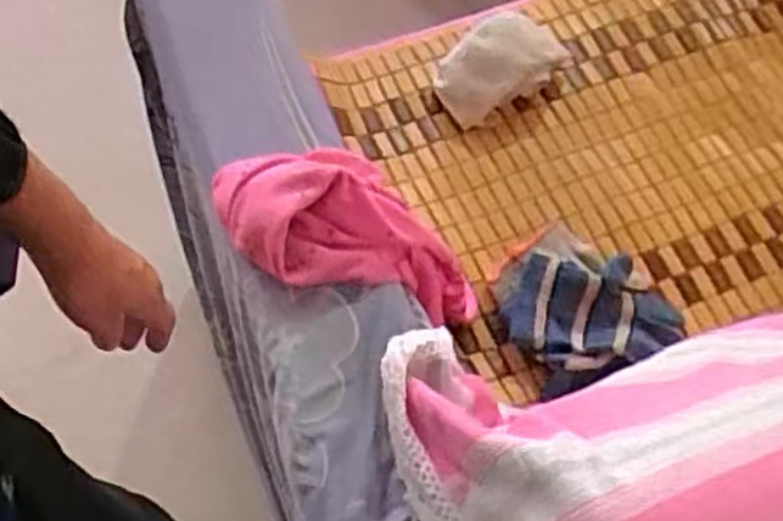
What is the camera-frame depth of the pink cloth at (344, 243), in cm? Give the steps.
Edge pixels: (212, 201), (461, 268)
Actual size across the view ≈ 21.5 cm
Size in pixels = sqrt((461 - 212)^2 + (268 - 201)^2) = 258 px
Focal length ≈ 900 px
Depth = focal length * actual size / size in pixels = 900 * 21.5 / 258 = 75.0 cm
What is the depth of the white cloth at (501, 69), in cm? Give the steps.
Edge pixels: (443, 110), (547, 26)
Actual size across the view ≈ 14.6 cm
Size in pixels = sqrt((547 - 443)^2 + (110 - 26)^2) = 134 px
Depth = focal length * actual size / size in pixels = 900 * 14.6 / 134 = 98.1 cm
